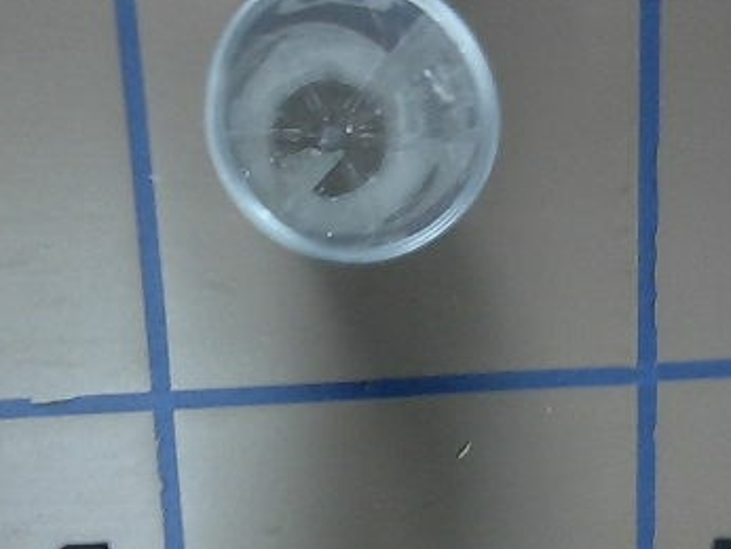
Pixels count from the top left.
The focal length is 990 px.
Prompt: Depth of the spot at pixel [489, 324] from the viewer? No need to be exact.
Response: approximately 49 centimetres

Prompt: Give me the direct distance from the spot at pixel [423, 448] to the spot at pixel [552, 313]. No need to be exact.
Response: approximately 9 centimetres

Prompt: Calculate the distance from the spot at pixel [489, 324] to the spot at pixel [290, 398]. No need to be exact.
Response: approximately 10 centimetres

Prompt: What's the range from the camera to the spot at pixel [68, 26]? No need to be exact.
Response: approximately 45 centimetres

